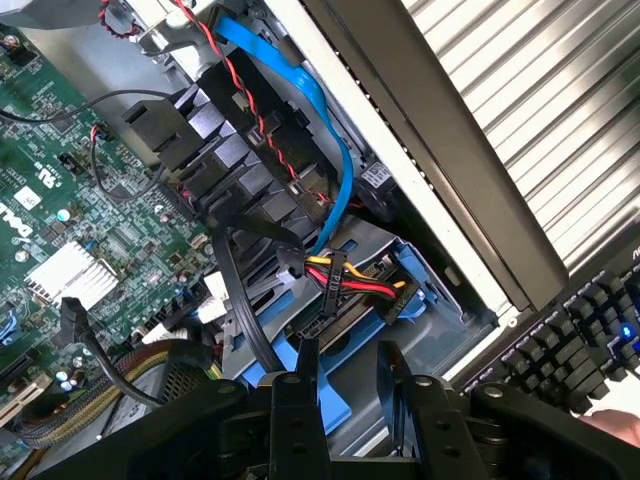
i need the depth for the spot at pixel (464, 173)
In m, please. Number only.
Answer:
0.171
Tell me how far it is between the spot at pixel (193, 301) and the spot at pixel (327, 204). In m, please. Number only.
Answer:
0.111
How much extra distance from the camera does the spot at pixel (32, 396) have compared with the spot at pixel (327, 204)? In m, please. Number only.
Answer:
0.054
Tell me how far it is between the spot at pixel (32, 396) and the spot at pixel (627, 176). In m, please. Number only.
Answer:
0.565
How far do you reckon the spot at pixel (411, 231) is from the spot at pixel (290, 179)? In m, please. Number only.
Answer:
0.073
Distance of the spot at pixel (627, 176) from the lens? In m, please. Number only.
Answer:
0.397
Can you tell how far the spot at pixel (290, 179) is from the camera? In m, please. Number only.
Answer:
0.222
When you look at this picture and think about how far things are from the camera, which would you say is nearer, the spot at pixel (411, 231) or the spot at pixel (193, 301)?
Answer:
spot at pixel (411, 231)
